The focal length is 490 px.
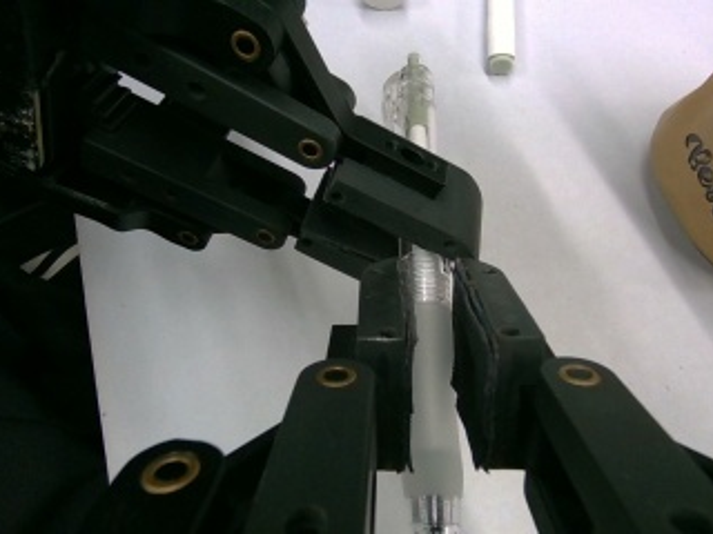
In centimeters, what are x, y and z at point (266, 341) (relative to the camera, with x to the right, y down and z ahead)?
(-3.4, 2.9, 18.8)

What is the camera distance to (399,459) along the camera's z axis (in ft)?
0.25

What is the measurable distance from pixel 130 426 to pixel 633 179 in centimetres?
21.9

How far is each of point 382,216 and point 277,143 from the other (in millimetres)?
27

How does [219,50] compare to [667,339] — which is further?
[667,339]

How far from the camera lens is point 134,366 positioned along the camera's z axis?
0.19 m

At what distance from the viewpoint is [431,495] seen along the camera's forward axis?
78mm

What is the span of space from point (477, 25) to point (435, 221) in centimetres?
18.3

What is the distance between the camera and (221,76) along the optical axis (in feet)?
0.30

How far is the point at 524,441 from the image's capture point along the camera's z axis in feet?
0.25

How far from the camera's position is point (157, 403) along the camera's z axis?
0.18m

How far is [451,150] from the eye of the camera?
20.8cm

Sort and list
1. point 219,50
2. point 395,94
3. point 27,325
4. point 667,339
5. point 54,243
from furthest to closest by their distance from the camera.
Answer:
point 54,243
point 27,325
point 667,339
point 395,94
point 219,50

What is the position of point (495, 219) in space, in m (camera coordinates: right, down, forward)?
(0.057, -0.019, 0.193)

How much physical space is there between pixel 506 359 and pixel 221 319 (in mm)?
144

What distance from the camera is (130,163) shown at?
11.2cm

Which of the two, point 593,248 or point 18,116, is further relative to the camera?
point 593,248
